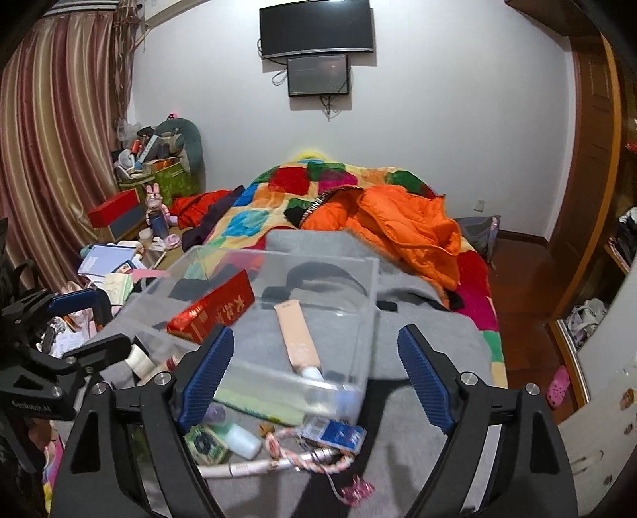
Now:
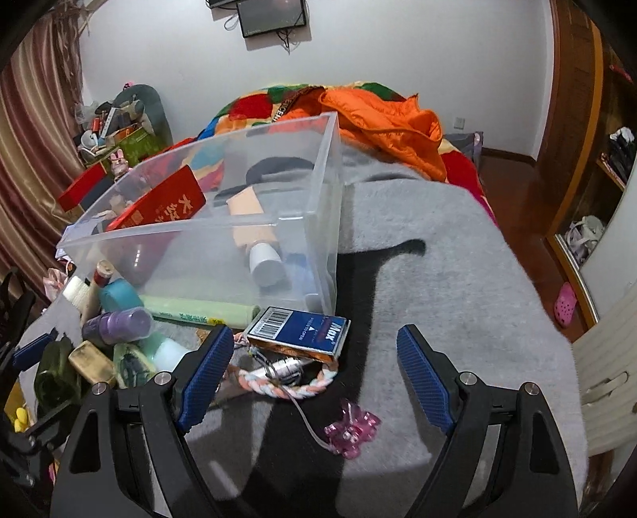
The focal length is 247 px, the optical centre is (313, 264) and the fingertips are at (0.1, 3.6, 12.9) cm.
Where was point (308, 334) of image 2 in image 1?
[340, 437]
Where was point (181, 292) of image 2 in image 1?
[246, 392]
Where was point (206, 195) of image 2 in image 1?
[254, 293]
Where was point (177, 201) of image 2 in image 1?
[233, 300]
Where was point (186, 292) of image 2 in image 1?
[251, 393]
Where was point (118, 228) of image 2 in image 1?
[189, 329]
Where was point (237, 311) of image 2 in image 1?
[291, 414]
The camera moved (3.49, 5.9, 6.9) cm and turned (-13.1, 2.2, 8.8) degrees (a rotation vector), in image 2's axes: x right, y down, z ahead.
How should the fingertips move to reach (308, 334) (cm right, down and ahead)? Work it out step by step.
Same point in image 1: (340, 437)
Lens distortion: too large to triangulate
Depth by eye ≈ 11.8 cm
Right of the camera ≈ -0.2 cm
Down from the camera ≈ 3.5 cm
From the fingertips = (right, down, depth) − fingertips = (-0.2, 3.5, 11.8) − (0.1, 3.6, 12.9) = (-0.3, -0.1, -1.1) cm
Between the fingers? yes
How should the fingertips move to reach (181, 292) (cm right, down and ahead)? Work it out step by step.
Same point in image 1: (246, 392)
Lens distortion: too large to triangulate
Depth by eye ≈ 14.8 cm
Right of the camera ≈ -8.9 cm
Down from the camera ≈ 1.9 cm
From the fingertips = (right, down, depth) − fingertips = (-8.9, 1.9, 14.8) − (0.1, 3.6, 12.9) = (-9.0, -1.7, 1.9) cm
Between the fingers? no
